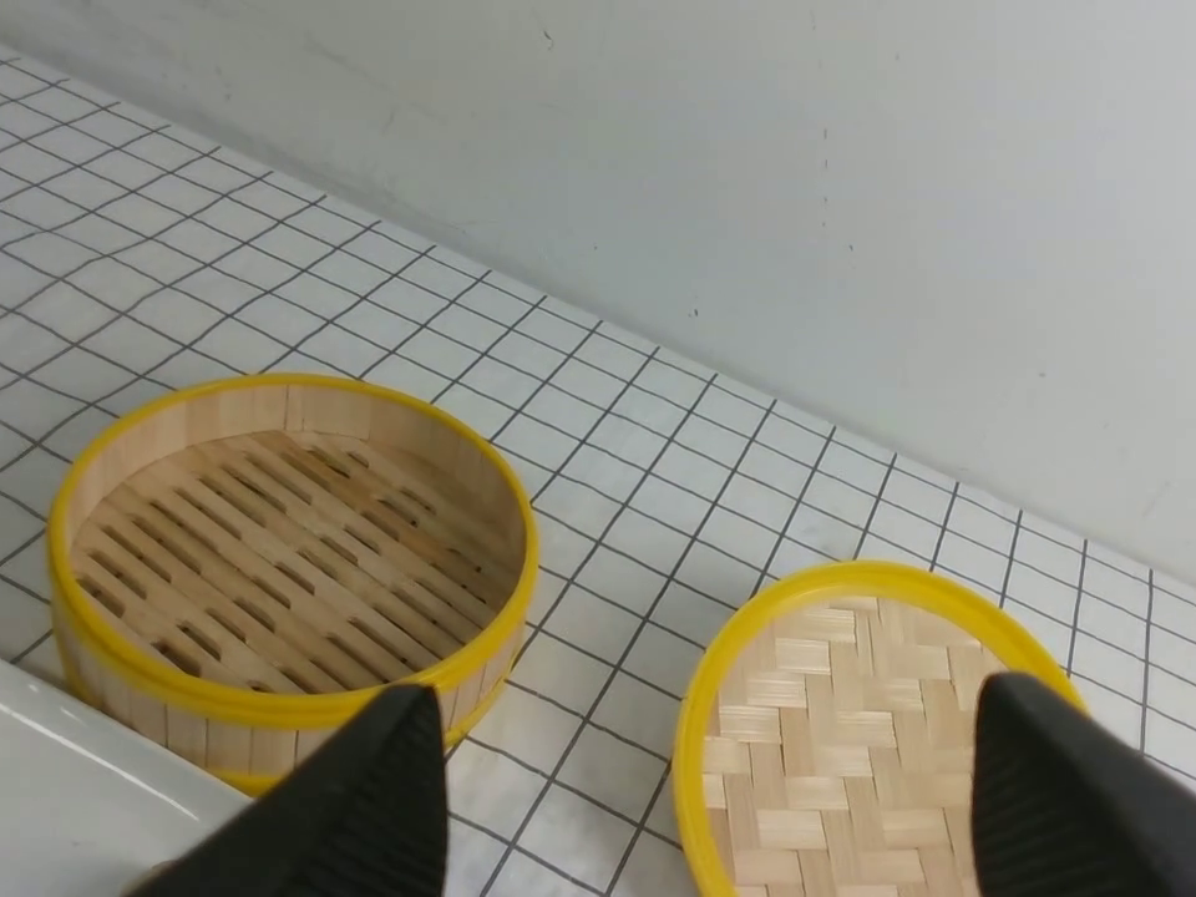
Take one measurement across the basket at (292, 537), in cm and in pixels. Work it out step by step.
True size ≈ 22.5 cm
Edges: (56, 633), (530, 512)
Size in the image = √((530 - 56)² + (633 - 512)²) = 489 px
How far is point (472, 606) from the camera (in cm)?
58.2
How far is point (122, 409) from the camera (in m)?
0.67
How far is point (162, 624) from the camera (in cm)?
52.5
